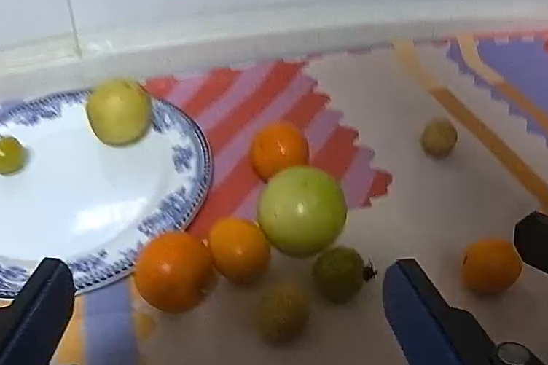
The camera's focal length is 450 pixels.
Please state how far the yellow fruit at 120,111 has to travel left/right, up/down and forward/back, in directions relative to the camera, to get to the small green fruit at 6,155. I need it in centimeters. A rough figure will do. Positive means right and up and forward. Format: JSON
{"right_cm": -9, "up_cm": -3, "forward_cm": -1}
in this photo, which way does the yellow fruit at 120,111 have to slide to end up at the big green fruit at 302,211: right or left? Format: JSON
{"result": "right"}
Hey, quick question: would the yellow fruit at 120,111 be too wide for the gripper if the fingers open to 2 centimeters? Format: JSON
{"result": true}
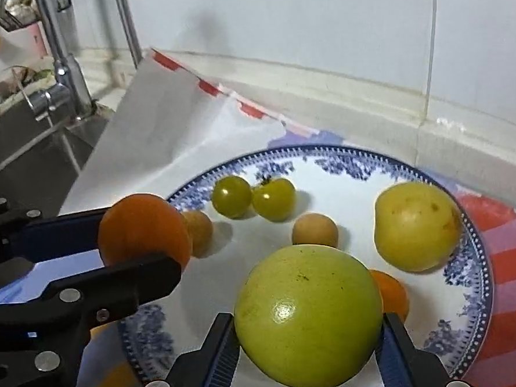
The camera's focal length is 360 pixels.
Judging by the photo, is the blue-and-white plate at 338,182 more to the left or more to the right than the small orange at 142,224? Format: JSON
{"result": "right"}
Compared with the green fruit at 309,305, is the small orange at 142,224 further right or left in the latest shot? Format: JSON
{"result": "left"}
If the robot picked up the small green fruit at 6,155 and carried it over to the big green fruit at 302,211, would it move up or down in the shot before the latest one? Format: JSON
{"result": "down"}
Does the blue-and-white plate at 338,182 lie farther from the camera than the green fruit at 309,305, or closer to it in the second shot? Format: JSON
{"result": "farther"}
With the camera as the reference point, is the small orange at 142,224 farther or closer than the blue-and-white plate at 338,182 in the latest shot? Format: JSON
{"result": "closer"}
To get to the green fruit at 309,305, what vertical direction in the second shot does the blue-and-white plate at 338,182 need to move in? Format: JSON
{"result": "down"}
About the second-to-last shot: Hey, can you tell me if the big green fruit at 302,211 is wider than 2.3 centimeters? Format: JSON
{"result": true}
